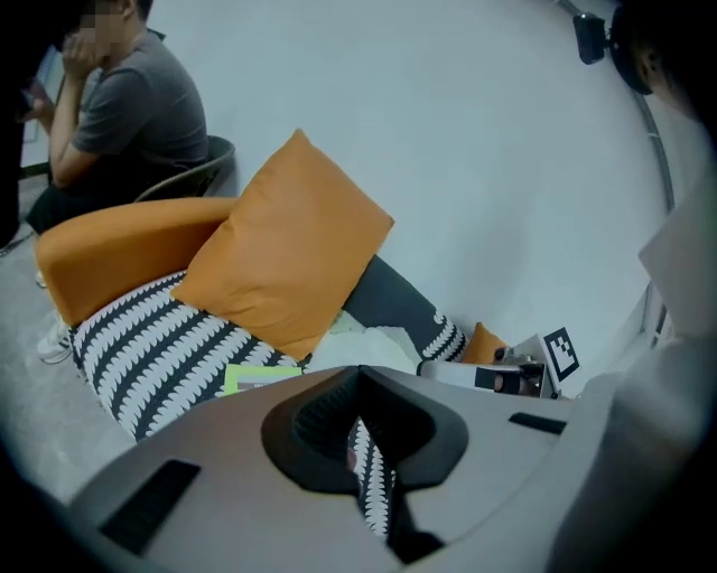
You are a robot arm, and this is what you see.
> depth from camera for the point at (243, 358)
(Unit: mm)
325 mm
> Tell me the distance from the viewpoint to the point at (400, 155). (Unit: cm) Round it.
47 cm
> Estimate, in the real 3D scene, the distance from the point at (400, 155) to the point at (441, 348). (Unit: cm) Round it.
72 cm
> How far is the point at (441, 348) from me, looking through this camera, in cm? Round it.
60 cm
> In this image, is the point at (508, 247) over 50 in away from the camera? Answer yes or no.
No
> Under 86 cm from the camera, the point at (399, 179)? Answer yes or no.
Yes
